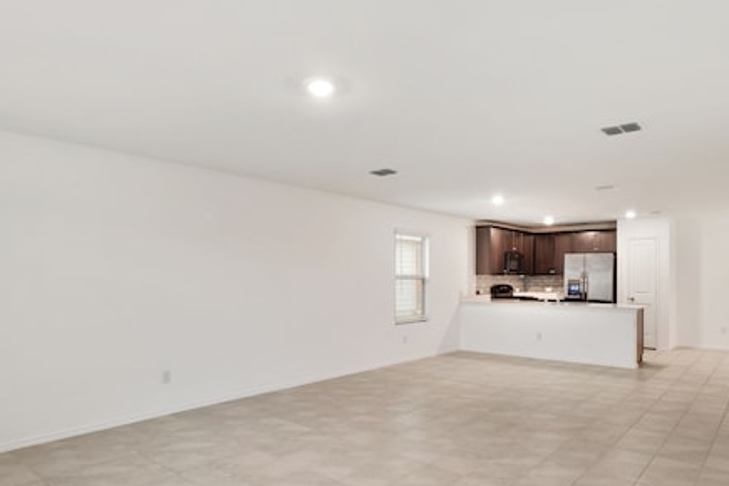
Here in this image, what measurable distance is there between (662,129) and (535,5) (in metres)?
2.13

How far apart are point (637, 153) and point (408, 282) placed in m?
4.32

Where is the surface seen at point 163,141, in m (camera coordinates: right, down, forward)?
(-1.62, -0.81, 4.26)

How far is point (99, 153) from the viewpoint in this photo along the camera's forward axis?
14.9ft

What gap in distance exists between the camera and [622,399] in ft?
16.8

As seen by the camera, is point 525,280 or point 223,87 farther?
point 525,280

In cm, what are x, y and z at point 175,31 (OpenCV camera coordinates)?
(-84, -95, 238)

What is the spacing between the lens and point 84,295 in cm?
439

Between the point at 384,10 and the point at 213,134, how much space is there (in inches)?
90.0

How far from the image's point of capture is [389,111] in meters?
3.34

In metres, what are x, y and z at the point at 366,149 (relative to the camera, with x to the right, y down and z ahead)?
(0.03, -0.78, 4.35)

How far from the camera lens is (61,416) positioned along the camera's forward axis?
419 cm

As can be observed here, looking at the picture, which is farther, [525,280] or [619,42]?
[525,280]

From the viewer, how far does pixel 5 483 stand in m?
3.29

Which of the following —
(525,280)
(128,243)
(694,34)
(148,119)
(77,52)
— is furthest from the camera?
(525,280)

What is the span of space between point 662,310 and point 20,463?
9043 mm

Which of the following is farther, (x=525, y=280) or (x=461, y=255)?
(x=525, y=280)

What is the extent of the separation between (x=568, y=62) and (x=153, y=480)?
352 cm

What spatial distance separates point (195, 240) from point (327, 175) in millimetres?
1495

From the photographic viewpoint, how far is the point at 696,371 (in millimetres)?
6582

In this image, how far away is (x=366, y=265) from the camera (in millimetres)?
6996

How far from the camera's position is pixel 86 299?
439cm

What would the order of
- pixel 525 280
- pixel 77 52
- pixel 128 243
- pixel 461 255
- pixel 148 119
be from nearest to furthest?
pixel 77 52 < pixel 148 119 < pixel 128 243 < pixel 461 255 < pixel 525 280
